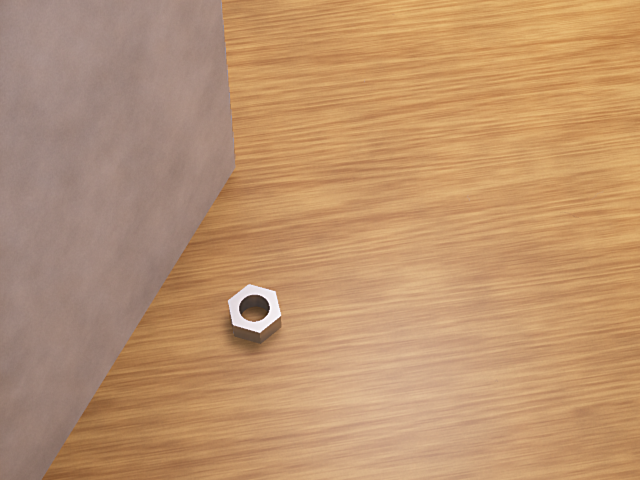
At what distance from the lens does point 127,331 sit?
2.330 feet

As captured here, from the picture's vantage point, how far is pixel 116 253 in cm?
64.3

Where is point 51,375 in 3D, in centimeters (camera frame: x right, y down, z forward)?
(-15.4, 7.8, 62.1)

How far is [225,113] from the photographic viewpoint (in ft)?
2.39

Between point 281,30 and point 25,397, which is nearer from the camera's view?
point 25,397

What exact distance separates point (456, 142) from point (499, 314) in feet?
0.48

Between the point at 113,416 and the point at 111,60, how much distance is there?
25.1cm

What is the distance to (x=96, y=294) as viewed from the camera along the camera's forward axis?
63.8cm

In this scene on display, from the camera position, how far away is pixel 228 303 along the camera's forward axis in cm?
71.4

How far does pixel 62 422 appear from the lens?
2.177ft

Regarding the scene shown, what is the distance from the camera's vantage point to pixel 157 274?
28.47 inches

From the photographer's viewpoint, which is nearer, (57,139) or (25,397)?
(57,139)

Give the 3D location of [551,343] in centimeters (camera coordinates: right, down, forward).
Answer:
(15.4, 6.9, 72.1)

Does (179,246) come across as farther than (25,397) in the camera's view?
Yes

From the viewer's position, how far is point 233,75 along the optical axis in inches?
33.04

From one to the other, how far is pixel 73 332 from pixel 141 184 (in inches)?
3.75

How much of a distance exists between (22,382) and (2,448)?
0.132ft

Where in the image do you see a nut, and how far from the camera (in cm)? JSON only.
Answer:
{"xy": [254, 300], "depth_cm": 72.5}
